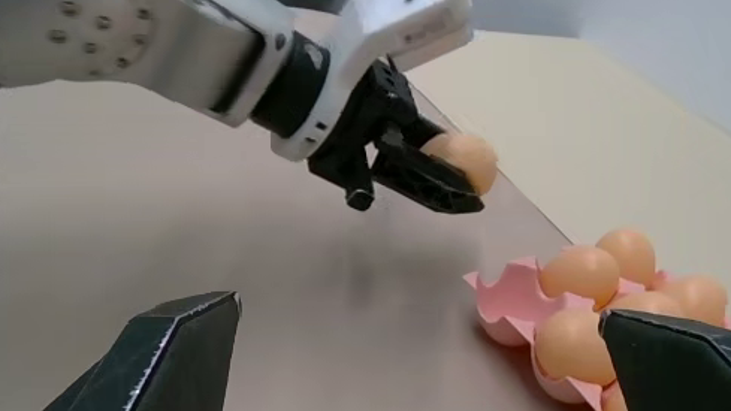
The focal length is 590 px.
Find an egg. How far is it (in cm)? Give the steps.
Position in the image: (567, 344)
Edge pixels: (559, 310), (579, 378)
Span in pixels = √((579 - 559)² + (378 - 310)²) = 71 px
True span ≈ 3.3 cm
Depth = focal length × true span / span in pixels = 590 × 3.3 / 71 = 27.4 cm
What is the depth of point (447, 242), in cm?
39.3
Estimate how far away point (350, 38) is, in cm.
27.6
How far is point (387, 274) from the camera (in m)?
0.356
